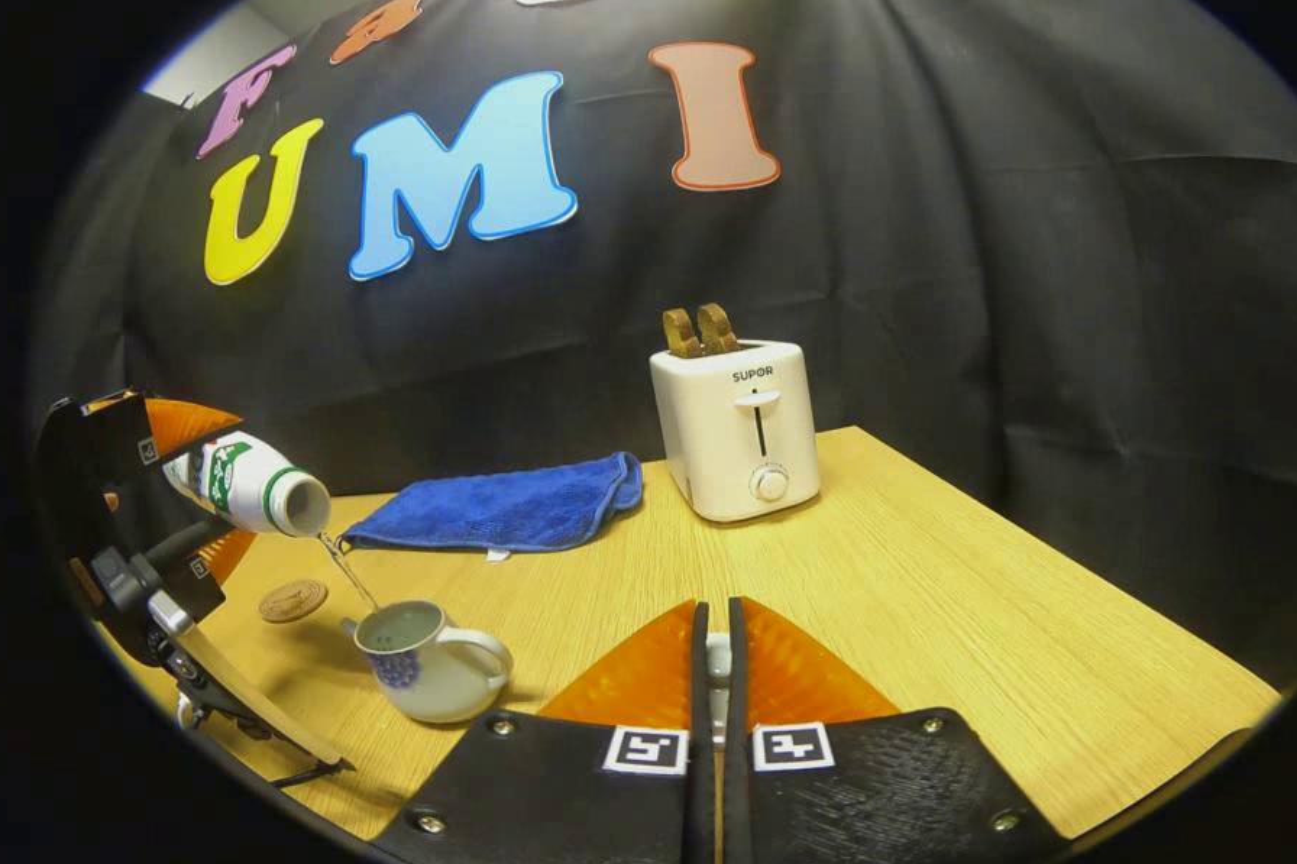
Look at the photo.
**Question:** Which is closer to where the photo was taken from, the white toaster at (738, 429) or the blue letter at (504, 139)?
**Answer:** white toaster

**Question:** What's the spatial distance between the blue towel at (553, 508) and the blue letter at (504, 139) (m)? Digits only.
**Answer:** 0.592

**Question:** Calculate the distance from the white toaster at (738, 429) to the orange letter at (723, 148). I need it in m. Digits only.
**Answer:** 0.502

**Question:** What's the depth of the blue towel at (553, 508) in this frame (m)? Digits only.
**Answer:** 0.441

